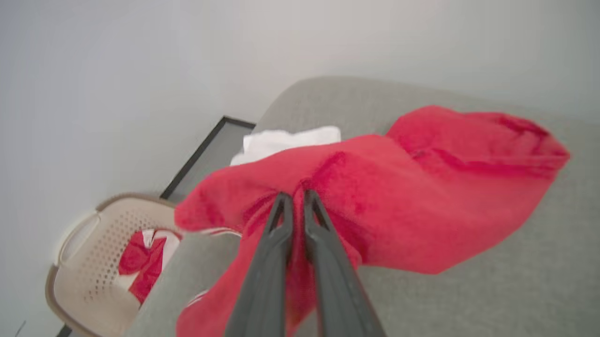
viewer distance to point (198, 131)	71 centimetres
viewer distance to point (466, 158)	20 centimetres
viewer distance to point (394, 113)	29 centimetres
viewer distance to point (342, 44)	45 centimetres
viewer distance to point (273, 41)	50 centimetres
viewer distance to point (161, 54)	52 centimetres
